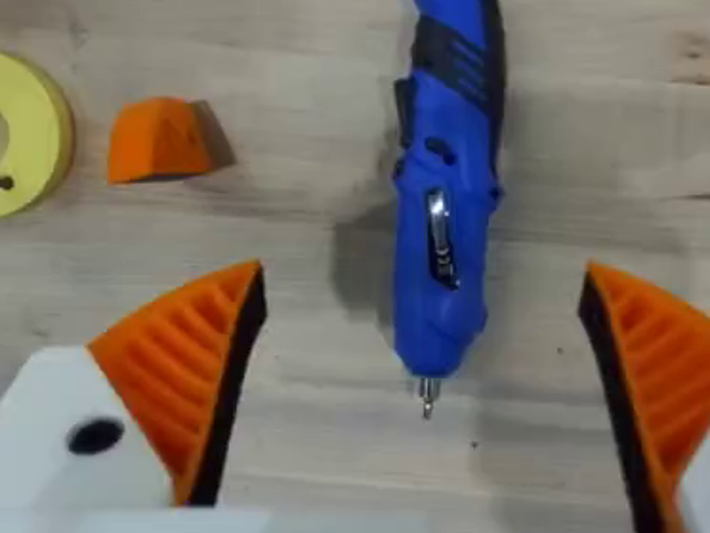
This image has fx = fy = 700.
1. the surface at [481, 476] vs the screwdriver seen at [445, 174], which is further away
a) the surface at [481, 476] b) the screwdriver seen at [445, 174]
a
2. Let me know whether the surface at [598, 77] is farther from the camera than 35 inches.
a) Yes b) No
b
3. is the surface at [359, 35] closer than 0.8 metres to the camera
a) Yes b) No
a
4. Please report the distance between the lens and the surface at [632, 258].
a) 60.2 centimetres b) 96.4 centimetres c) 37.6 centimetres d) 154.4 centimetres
c
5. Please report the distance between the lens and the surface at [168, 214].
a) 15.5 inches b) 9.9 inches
a
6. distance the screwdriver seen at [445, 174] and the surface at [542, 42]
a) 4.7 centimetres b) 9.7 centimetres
b
